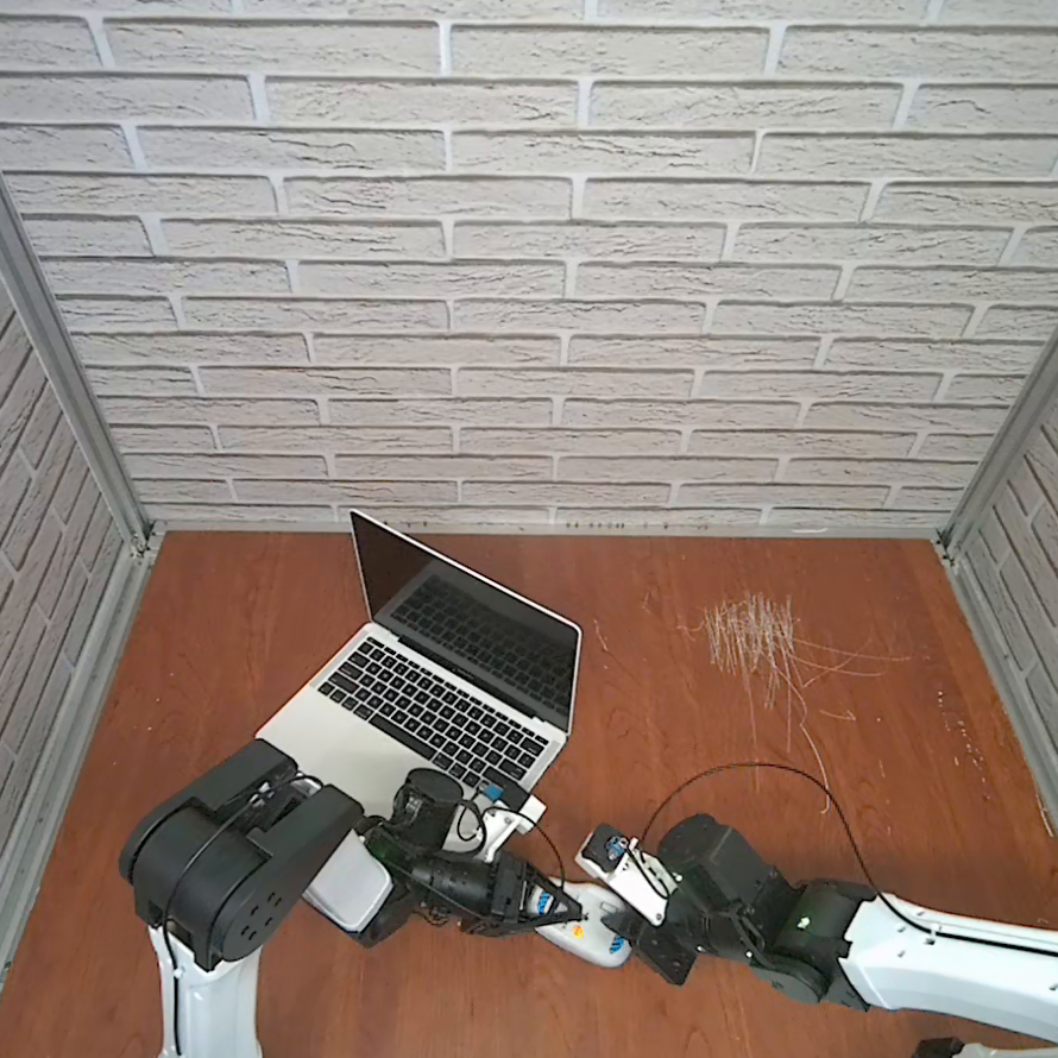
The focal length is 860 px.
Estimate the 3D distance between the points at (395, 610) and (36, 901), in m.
0.515
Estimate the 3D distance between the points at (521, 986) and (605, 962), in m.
0.086
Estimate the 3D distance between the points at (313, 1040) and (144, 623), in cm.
57.9
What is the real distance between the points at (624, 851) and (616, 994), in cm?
19.6
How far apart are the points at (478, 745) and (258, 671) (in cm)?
30.0
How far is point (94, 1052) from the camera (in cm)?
80.2
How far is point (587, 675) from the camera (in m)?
1.081
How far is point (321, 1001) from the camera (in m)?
0.840
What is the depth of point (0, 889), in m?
0.952
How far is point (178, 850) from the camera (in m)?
0.517
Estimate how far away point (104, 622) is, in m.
1.183
